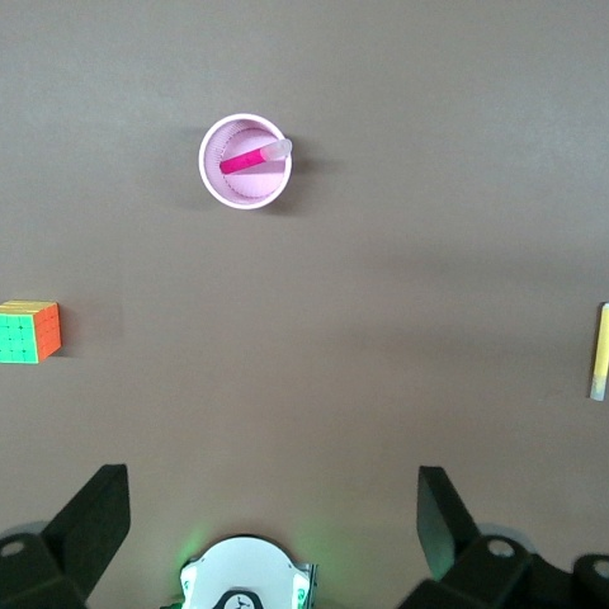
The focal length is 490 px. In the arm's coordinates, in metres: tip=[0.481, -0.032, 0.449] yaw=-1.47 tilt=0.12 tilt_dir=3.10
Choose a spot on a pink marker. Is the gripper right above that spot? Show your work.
Pink marker: pixel (274, 151)
Where the gripper would land: (303, 285)
Offset right in the picture ≈ -0.022 m
Offset up in the picture ≈ 0.148 m
Picture right, in the arm's axes = (cos(yaw), sin(yaw)) = (cos(-1.47), sin(-1.47)) = (0.101, -0.995)
Picture up, in the arm's axes = (-sin(yaw), cos(yaw)) = (0.995, 0.101)
Move = offset right × picture right + offset up × picture up = -0.022 × (0.101, -0.995) + 0.148 × (0.995, 0.101) = (0.145, 0.037) m
Goal = tip + move = (0.481, -0.032) + (0.145, 0.037) = (0.626, 0.005) m
Length of the move = √(0.145² + 0.037²) = 0.150 m
Lined up (within 0.02 m)? 0.150 ≥ 0.02, so no
